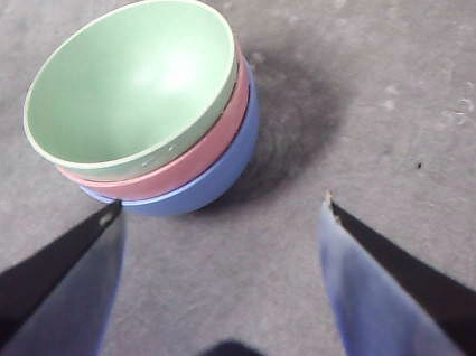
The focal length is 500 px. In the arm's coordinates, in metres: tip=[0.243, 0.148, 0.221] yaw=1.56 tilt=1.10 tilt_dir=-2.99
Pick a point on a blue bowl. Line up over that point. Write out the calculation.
Blue bowl: at (189, 197)
Going straight down, the gripper lands: below the picture
Offset right in the picture ≈ -0.065 m
Offset up in the picture ≈ 0.097 m
Picture right, in the arm's axes = (cos(yaw), sin(yaw)) = (cos(1.56), sin(1.56)) = (0.011, 1.000)
Picture up, in the arm's axes = (-sin(yaw), cos(yaw)) = (-1.000, 0.011)
Move = offset right · picture right + offset up · picture up = -0.065 · (0.011, 1.000) + 0.097 · (-1.000, 0.011) = (-0.098, -0.064) m
Target = tip + move = (0.243, 0.148) + (-0.098, -0.064) = (0.145, 0.084) m
Length of the move = √((-0.098)² + (-0.064)²) = 0.117 m
Lined up before moving (within 0.02 m)? 0.117 ≥ 0.02, so no
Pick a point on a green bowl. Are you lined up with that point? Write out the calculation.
Green bowl: at (138, 83)
Going straight down, the gripper lands: below the picture
Offset right in the picture ≈ -0.116 m
Offset up in the picture ≈ 0.215 m
Picture right, in the arm's axes = (cos(yaw), sin(yaw)) = (cos(1.56), sin(1.56)) = (0.011, 1.000)
Picture up, in the arm's axes = (-sin(yaw), cos(yaw)) = (-1.000, 0.011)
Move = offset right · picture right + offset up · picture up = -0.116 · (0.011, 1.000) + 0.215 · (-1.000, 0.011) = (-0.216, -0.114) m
Target = tip + move = (0.243, 0.148) + (-0.216, -0.114) = (0.027, 0.034) m
Length of the move = √((-0.216)² + (-0.114)²) = 0.244 m
Lined up (within 0.02 m)? 0.244 ≥ 0.02, so no
